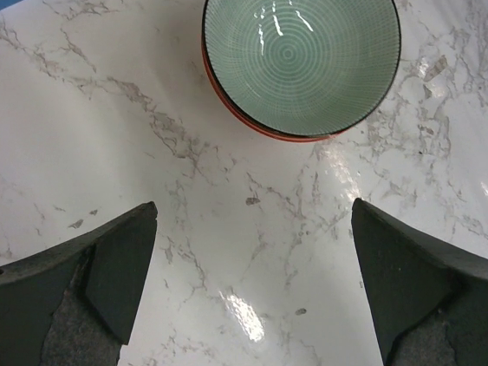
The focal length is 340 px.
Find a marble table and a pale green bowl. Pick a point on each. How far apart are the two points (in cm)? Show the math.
Marble table: pixel (79, 114), depth ≈ 24.0 cm
Pale green bowl: pixel (302, 40), depth ≈ 22.9 cm
Difference in the image plane ≈ 16.4 cm
Depth difference = 24.0 - 22.9 = 1.1 cm
Total distance = √(difference in the image plane² + depth difference²) = √(16.4² + 1.1²) = 16.4 cm
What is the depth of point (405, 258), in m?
0.096
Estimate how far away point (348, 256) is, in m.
0.266
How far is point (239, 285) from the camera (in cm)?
25.6
